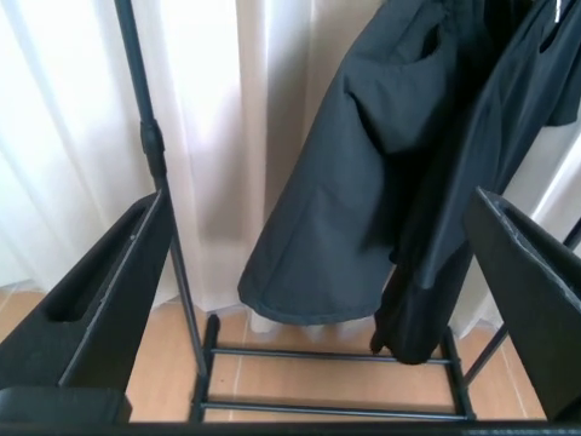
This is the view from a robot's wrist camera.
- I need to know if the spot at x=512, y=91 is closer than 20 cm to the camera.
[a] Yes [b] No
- [b] No
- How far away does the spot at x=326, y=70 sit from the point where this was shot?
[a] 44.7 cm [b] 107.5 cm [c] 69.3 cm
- [c] 69.3 cm
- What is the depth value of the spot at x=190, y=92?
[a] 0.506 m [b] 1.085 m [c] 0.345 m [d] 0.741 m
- [d] 0.741 m
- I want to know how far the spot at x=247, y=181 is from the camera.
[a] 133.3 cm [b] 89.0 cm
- [b] 89.0 cm
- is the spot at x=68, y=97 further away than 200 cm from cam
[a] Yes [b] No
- [b] No
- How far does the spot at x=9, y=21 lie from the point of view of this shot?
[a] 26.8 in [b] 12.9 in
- [a] 26.8 in
